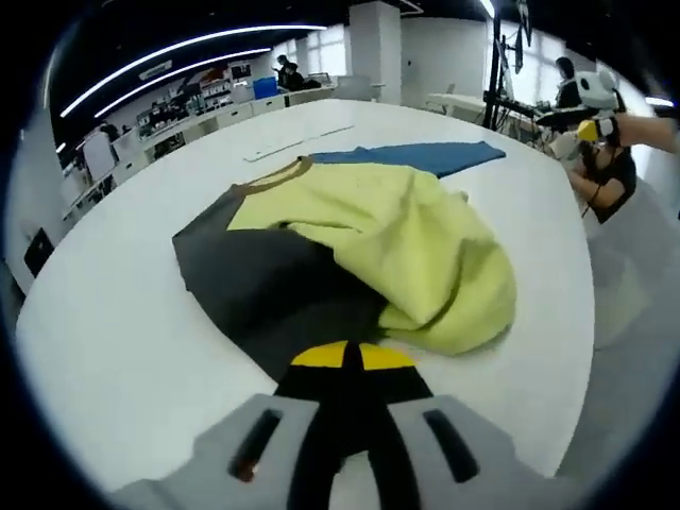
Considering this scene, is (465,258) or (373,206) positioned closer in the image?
(465,258)

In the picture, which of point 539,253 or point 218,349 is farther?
point 539,253

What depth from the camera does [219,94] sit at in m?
4.068

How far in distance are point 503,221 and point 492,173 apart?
15.4 cm

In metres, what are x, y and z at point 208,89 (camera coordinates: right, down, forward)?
(-3.650, -4.120, 3.794)

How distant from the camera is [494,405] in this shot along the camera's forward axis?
95 millimetres

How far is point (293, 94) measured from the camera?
2.083 meters

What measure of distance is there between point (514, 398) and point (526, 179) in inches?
15.93

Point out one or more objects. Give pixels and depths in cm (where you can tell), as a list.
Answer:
- dark grey panel (265, 282): 13.9 cm
- white table (106, 319)
- long blue template (420, 157): 34.6 cm
- yellow-green garment (414, 244): 15.3 cm

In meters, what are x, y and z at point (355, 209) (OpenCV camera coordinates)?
(0.006, -0.041, 0.230)

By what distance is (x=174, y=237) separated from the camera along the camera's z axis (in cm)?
19.8

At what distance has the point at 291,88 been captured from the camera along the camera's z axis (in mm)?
2140

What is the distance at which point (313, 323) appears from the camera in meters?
0.137

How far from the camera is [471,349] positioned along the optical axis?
0.418 ft

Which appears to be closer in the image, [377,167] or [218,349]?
[218,349]

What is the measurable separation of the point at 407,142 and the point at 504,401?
1.491 feet

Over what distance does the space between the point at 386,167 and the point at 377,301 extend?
0.228 m

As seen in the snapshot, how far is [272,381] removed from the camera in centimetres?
11.8
